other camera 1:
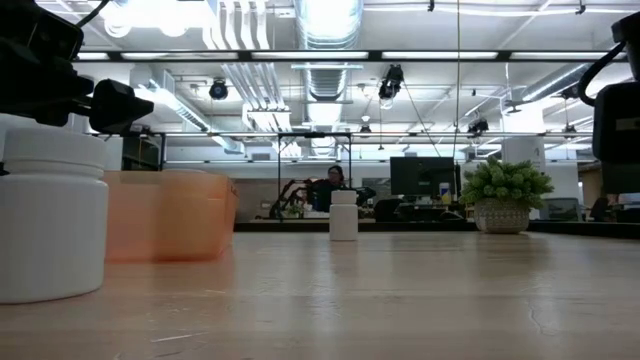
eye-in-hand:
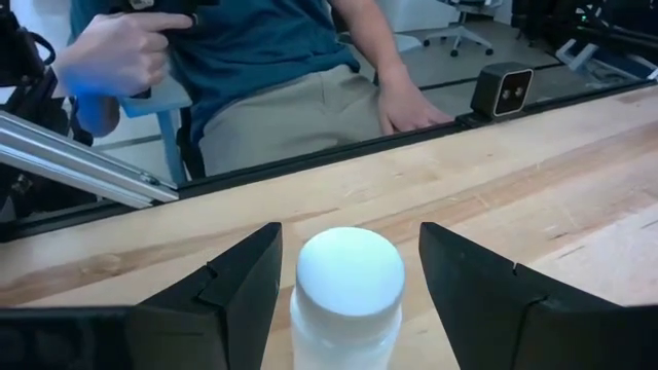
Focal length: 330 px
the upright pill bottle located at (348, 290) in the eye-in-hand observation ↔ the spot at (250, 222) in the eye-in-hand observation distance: 13.3 cm
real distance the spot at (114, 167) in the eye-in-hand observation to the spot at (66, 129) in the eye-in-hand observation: 20.2 cm
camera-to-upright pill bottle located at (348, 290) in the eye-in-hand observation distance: 10.0 cm
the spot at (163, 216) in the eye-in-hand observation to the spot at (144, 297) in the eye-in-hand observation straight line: 6.2 cm
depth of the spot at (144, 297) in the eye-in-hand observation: 17.5 cm
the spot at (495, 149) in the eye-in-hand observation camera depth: 30.3 cm
